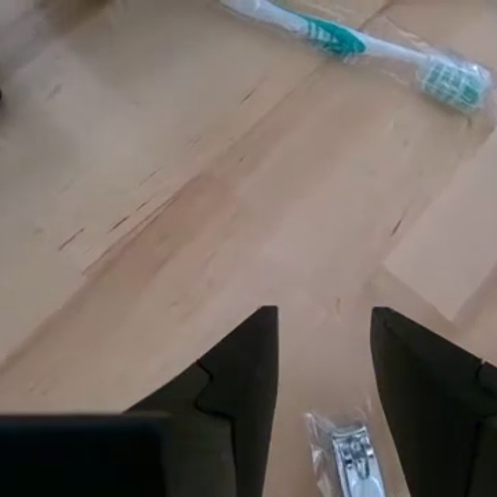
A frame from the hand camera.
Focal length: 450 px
the wrapped nail clipper located at (351, 453) lateral side vs the fingertips: Right
the wrapped nail clipper located at (351, 453) vertical offset from gripper line, end-effector frame: Down 7.7 cm
